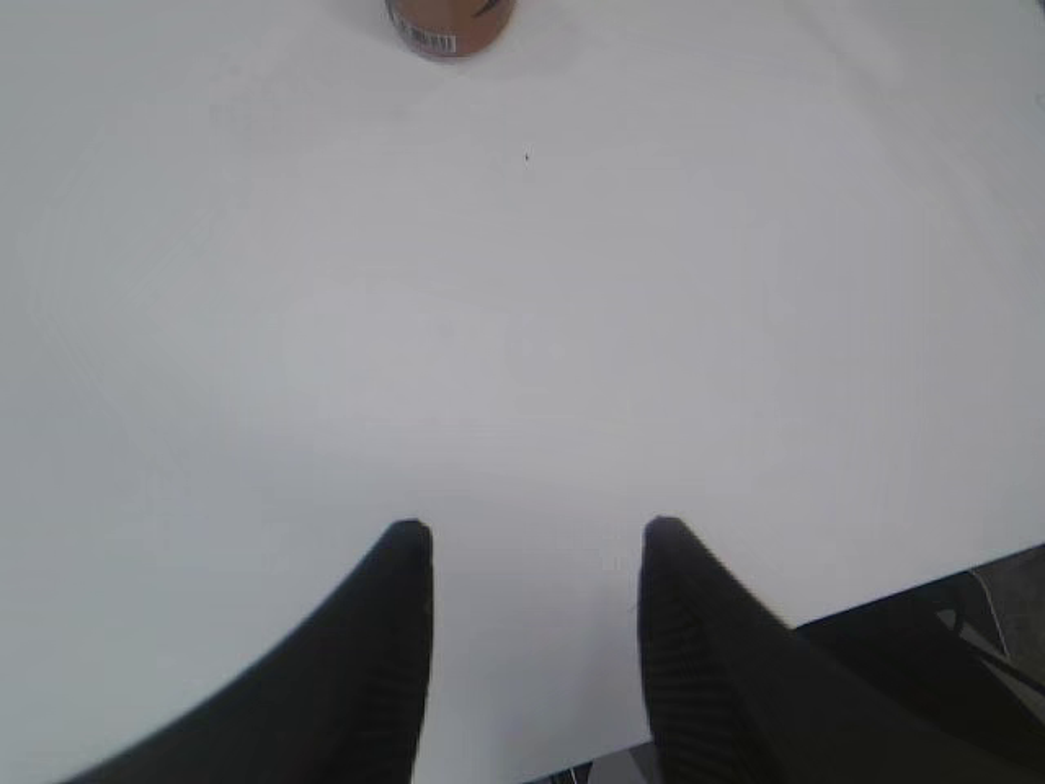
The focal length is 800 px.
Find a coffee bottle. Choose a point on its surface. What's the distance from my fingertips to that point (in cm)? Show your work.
Where the fingertips would meet: pixel (538, 577), depth ≈ 12.0 cm
Coffee bottle: pixel (441, 28), depth ≈ 32.6 cm
Forward = object depth - fingertip depth = 32.6 - 12.0 = 20.6 cm
Right of the fingertips ≈ -3.5 cm
Down from the fingertips ≈ -16.7 cm
Straight-line distance = √(forward² + right² + down²) = √(20.6² + (-3.5)² + (-16.7)²) = 26.7 cm
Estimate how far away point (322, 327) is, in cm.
33.9
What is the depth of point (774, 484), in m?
0.34
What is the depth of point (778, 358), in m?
0.34
